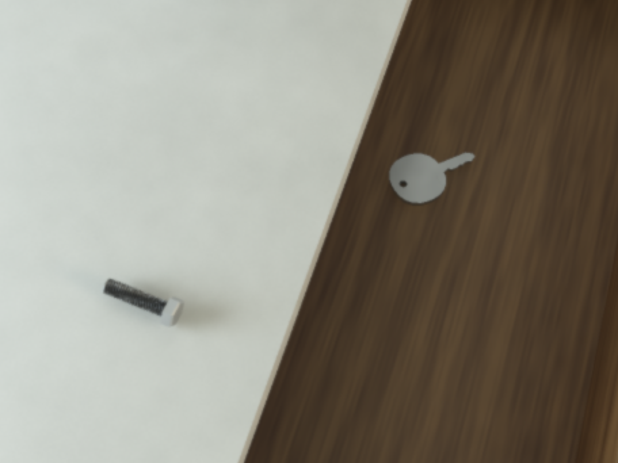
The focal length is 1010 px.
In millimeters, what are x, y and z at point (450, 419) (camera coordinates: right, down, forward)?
(64, 84, 451)

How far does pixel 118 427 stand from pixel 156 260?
6.1cm

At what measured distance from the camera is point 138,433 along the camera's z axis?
13.27 inches

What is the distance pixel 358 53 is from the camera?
410 millimetres

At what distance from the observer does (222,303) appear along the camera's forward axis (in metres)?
0.359

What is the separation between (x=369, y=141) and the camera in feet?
1.695

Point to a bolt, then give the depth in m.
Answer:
(145, 301), 0.350 m

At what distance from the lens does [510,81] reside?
1.761 ft

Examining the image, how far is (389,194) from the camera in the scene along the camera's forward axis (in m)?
0.503

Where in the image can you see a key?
[422,178]

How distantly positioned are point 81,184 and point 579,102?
28.1cm

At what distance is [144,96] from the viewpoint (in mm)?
397

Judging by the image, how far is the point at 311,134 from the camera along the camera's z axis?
0.392 metres

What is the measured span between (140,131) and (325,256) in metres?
0.130

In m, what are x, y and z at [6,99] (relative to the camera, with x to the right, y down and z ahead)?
(-0.115, -0.051, 0.395)
